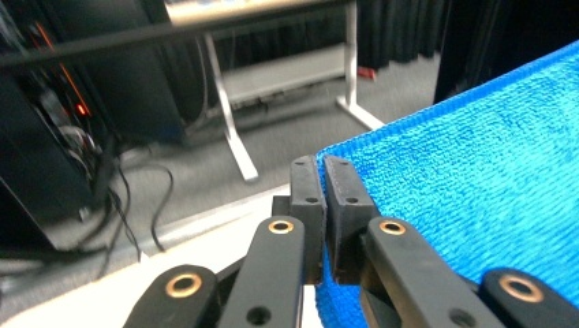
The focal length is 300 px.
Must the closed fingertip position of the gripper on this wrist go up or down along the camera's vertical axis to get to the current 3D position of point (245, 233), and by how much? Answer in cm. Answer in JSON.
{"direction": "down", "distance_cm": 7.6}

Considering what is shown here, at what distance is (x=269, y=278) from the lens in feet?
0.18

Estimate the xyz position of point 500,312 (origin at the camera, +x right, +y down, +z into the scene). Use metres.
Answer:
(0.036, 0.025, 0.050)

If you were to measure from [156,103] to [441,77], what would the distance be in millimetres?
1304

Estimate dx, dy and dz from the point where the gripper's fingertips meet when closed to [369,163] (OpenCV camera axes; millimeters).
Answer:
(28, -8, 25)

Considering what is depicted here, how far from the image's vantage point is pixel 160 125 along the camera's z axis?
1.44m

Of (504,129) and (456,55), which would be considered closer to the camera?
(504,129)

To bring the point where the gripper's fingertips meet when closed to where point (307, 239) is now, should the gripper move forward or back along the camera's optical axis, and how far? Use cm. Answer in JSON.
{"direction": "back", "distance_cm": 3.2}

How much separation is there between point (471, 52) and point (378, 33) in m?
1.02

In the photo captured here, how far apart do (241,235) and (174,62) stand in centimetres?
157.3

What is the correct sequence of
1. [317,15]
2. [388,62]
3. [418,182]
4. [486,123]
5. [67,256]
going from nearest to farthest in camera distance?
[418,182] < [486,123] < [67,256] < [317,15] < [388,62]

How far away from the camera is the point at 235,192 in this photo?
4.495 feet

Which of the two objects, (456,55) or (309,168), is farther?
(456,55)

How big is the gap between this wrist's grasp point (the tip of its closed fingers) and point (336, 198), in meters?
0.03

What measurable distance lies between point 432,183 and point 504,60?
142.7 cm

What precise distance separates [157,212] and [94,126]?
0.67 meters

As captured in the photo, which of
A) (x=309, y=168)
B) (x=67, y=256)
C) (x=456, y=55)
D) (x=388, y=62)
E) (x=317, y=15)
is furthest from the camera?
(x=388, y=62)

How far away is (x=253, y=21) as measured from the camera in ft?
2.72

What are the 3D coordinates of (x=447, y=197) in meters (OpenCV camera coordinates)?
(0.073, 0.015, 0.137)

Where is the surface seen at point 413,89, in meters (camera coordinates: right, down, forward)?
(0.849, -0.516, 2.037)

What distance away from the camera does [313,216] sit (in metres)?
0.08

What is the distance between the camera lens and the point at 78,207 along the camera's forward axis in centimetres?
122.4

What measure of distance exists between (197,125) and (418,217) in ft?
5.95

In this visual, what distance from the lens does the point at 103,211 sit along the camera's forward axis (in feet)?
4.38

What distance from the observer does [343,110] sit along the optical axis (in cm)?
184.0

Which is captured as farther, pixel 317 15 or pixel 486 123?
pixel 317 15

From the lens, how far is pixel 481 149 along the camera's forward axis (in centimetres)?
15.7
